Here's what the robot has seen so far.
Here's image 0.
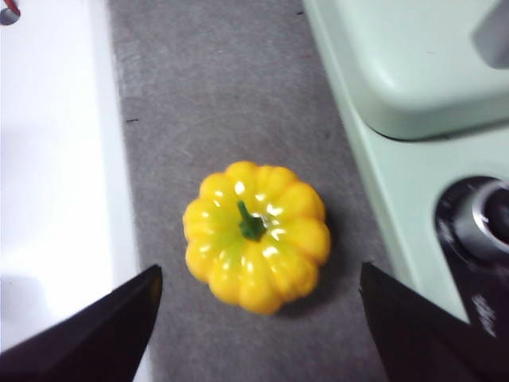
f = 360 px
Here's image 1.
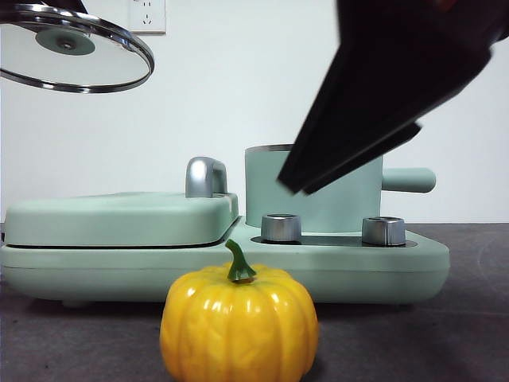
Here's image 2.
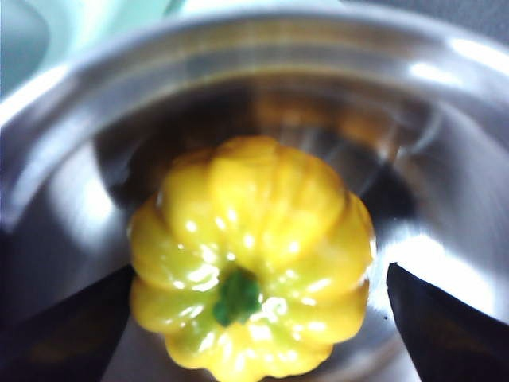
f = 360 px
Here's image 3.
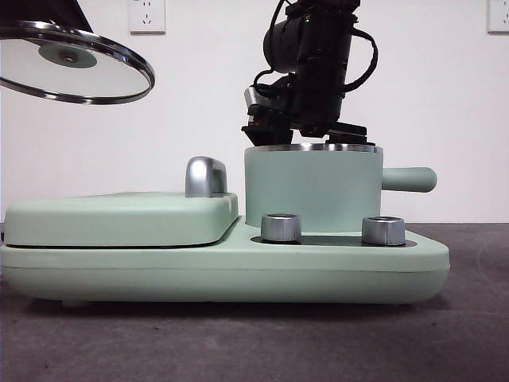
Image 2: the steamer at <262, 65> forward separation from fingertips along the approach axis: 30 mm
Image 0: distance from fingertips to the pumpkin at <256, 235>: 57 mm
